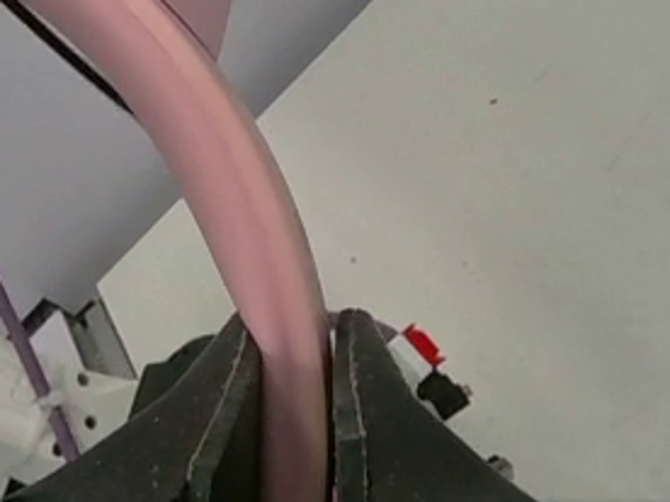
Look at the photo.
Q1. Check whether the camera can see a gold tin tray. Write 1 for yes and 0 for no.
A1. 0

Q2. Can you tell how far the spot at pixel (x=173, y=491) is from the camera, in centimeters? Answer in a sentence.
A2. It's 7.9 centimeters away.

